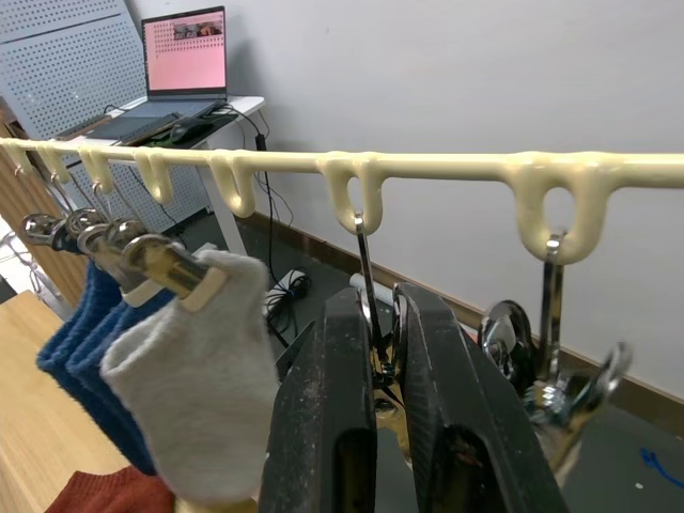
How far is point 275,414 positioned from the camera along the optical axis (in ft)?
0.218

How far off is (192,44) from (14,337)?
3.124 ft

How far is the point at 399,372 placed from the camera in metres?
0.089

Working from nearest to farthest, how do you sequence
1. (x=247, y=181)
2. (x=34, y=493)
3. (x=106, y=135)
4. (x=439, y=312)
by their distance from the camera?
(x=439, y=312)
(x=247, y=181)
(x=34, y=493)
(x=106, y=135)

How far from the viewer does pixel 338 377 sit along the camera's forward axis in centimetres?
6.5

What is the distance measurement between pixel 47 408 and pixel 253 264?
344 millimetres

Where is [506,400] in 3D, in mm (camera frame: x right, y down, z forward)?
(26, 23, 65)

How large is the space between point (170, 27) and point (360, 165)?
1.309 meters

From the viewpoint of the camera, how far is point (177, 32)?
1153 millimetres

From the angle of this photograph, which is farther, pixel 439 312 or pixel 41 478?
pixel 41 478

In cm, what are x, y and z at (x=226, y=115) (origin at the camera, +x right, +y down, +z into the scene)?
(-31.6, -37.1, 112.9)

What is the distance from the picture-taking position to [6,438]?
37.6 centimetres

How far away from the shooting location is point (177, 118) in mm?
1029

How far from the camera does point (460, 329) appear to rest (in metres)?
0.078

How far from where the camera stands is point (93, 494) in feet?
0.998

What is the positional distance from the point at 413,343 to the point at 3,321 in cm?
61.0
